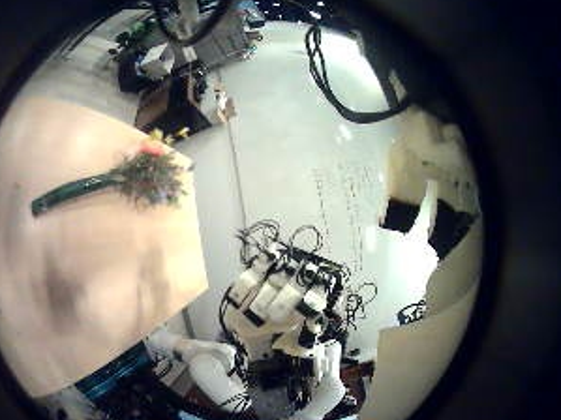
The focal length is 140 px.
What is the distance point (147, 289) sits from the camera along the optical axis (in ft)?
0.84

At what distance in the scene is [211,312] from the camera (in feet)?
3.40

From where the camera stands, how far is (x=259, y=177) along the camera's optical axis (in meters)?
1.17

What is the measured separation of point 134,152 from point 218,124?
1.17 metres

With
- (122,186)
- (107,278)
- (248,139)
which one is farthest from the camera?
(248,139)

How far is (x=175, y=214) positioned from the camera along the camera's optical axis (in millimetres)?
493

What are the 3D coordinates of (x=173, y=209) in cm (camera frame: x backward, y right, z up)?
(-48.7, -45.0, 2.1)

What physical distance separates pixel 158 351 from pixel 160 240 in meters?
0.43

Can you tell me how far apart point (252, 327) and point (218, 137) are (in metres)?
1.51

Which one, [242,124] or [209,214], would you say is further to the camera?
[242,124]

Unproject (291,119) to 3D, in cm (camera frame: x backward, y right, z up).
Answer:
(-123.9, 15.3, 83.6)

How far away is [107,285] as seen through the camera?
0.13 metres

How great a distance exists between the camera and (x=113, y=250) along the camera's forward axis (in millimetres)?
181

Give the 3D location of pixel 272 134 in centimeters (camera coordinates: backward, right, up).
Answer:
(-122.4, -3.1, 68.0)

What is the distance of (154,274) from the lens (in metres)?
0.31

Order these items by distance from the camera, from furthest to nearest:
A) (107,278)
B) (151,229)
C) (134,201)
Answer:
1. (151,229)
2. (134,201)
3. (107,278)

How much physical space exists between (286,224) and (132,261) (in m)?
1.01

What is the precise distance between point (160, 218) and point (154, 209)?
0.145 feet

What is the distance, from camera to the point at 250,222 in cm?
113.3

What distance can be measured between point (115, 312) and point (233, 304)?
1.284ft

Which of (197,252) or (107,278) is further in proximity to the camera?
(197,252)

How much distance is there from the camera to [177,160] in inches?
22.35

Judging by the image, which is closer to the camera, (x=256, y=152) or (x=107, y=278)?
(x=107, y=278)
